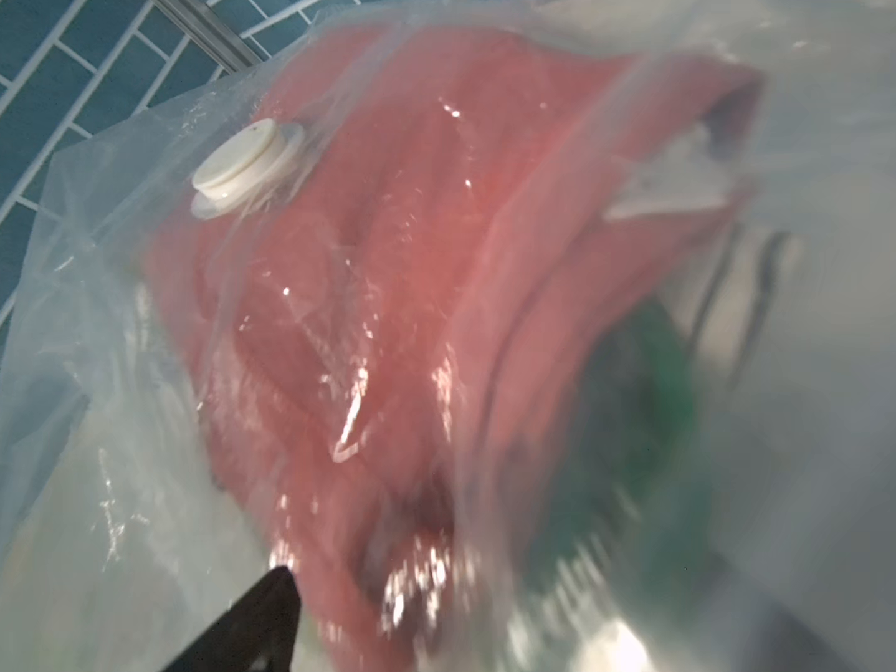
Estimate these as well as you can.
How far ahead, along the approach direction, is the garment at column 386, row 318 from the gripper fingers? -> 5.2 centimeters.
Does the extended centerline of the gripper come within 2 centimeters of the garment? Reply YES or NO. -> NO.
